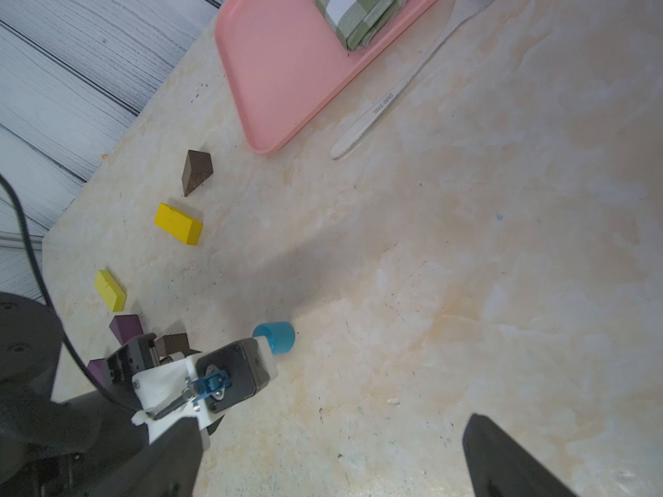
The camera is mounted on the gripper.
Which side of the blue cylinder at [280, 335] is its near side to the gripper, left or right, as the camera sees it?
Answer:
right
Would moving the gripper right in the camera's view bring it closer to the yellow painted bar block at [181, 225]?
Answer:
no
